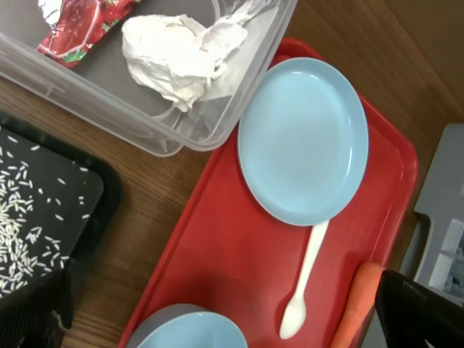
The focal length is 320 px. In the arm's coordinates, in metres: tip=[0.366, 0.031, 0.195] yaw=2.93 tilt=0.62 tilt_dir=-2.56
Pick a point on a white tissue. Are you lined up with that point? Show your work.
White tissue: pixel (178, 51)
Going straight down, the gripper lands at: (122, 206)
Offset right in the picture ≈ 0.033 m
Offset up in the picture ≈ 0.124 m
Picture right, in the arm's axes = (cos(yaw), sin(yaw)) = (cos(2.93), sin(2.93)) = (-0.978, 0.210)
Picture up, in the arm's axes = (-sin(yaw), cos(yaw)) = (-0.210, -0.978)
Move = offset right * picture right + offset up * picture up = 0.033 * (-0.978, 0.210) + 0.124 * (-0.210, -0.978) = (-0.058, -0.114) m
Goal = tip + move = (0.366, 0.031) + (-0.058, -0.114) = (0.308, -0.083) m
Distance to move = sqrt((-0.058)^2 + (-0.114)^2) = 0.128 m
Lined up (within 0.02 m)? 0.128 >= 0.02, so no
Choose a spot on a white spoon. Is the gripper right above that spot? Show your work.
White spoon: pixel (294, 318)
Going straight down, the gripper lands at: (122, 206)
Offset right in the picture ≈ 0.193 m
Offset up in the picture ≈ -0.142 m
Picture right, in the arm's axes = (cos(yaw), sin(yaw)) = (cos(2.93), sin(2.93)) = (-0.978, 0.210)
Picture up, in the arm's axes = (-sin(yaw), cos(yaw)) = (-0.210, -0.978)
Move = offset right * picture right + offset up * picture up = 0.193 * (-0.978, 0.210) + (-0.142) * (-0.210, -0.978) = (-0.159, 0.179) m
Goal = tip + move = (0.366, 0.031) + (-0.159, 0.179) = (0.207, 0.210) m
Distance to move = sqrt((-0.159)^2 + 0.179^2) = 0.239 m
Lined up (within 0.02 m)? 0.239 >= 0.02, so no
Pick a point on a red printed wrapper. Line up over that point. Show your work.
Red printed wrapper: pixel (89, 15)
Going straight down, the gripper lands at: (122, 206)
Offset right in the picture ≈ -0.028 m
Offset up in the picture ≈ 0.154 m
Picture right, in the arm's axes = (cos(yaw), sin(yaw)) = (cos(2.93), sin(2.93)) = (-0.978, 0.210)
Picture up, in the arm's axes = (-sin(yaw), cos(yaw)) = (-0.210, -0.978)
Move = offset right * picture right + offset up * picture up = -0.028 * (-0.978, 0.210) + 0.154 * (-0.210, -0.978) = (-0.005, -0.156) m
Goal = tip + move = (0.366, 0.031) + (-0.005, -0.156) = (0.361, -0.125) m
Distance to move = sqrt((-0.005)^2 + (-0.156)^2) = 0.156 m
Lined up before the move (within 0.02 m)? 0.156 >= 0.02, so no
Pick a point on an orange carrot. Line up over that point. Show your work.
Orange carrot: pixel (360, 301)
Going straight down, the gripper lands at: (122, 206)
Offset right in the picture ≈ 0.286 m
Offset up in the picture ≈ -0.133 m
Picture right, in the arm's axes = (cos(yaw), sin(yaw)) = (cos(2.93), sin(2.93)) = (-0.978, 0.210)
Picture up, in the arm's axes = (-sin(yaw), cos(yaw)) = (-0.210, -0.978)
Move = offset right * picture right + offset up * picture up = 0.286 * (-0.978, 0.210) + (-0.133) * (-0.210, -0.978) = (-0.252, 0.190) m
Goal = tip + move = (0.366, 0.031) + (-0.252, 0.190) = (0.114, 0.221) m
Distance to move = sqrt((-0.252)^2 + 0.190^2) = 0.316 m
Lined up before the move (within 0.02 m)? 0.316 >= 0.02, so no
